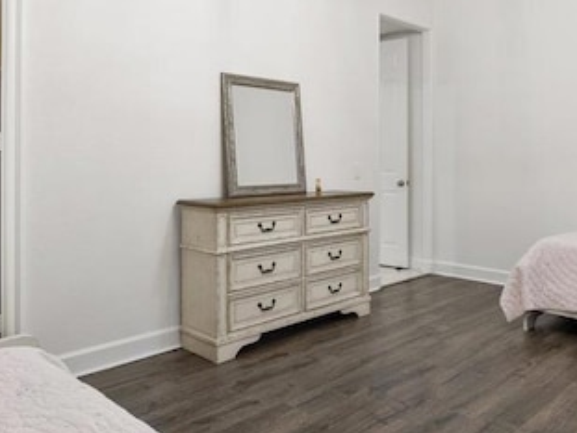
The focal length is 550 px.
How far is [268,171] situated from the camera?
395 centimetres

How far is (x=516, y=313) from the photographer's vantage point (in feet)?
11.8

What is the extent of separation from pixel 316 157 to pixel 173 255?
1372 millimetres

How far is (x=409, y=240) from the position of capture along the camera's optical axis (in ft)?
18.3

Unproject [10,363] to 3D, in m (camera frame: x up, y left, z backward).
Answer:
(-0.39, 0.74, -1.71)

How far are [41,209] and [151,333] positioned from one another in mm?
968

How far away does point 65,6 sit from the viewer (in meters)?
3.02

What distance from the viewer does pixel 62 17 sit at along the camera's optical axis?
9.87ft

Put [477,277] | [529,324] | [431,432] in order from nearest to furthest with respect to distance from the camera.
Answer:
[431,432]
[529,324]
[477,277]

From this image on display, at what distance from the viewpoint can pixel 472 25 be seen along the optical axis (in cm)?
488

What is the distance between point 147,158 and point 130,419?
7.53 ft

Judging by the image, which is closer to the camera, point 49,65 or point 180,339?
point 49,65

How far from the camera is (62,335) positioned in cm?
319

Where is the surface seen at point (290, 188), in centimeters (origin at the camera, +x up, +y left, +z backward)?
(21, -3, -406)

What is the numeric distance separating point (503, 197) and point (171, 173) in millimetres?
2949

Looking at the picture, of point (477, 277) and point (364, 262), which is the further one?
point (477, 277)

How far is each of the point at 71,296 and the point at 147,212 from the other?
592mm

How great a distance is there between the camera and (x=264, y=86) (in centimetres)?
391

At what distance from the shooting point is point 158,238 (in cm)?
351

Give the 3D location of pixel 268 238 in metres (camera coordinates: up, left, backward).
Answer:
(-0.13, 0.11, -3.52)

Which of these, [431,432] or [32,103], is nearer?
[431,432]

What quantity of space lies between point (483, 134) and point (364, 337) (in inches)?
93.6

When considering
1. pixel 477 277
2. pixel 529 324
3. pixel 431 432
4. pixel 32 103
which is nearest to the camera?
pixel 431 432
